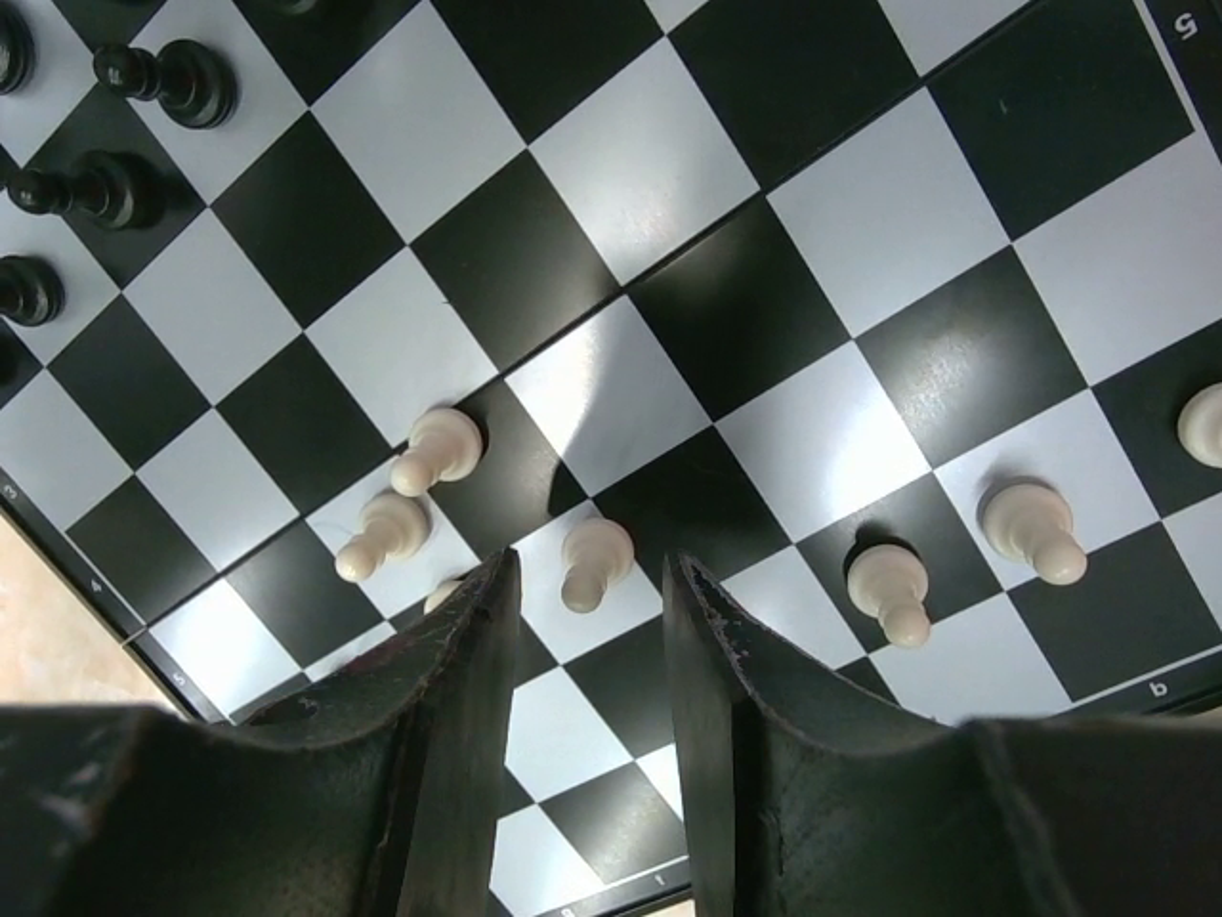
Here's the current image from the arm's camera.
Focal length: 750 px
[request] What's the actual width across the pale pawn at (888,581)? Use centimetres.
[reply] 1.5 cm, roughly.
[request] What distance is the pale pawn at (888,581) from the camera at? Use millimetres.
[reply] 147 mm from the camera.
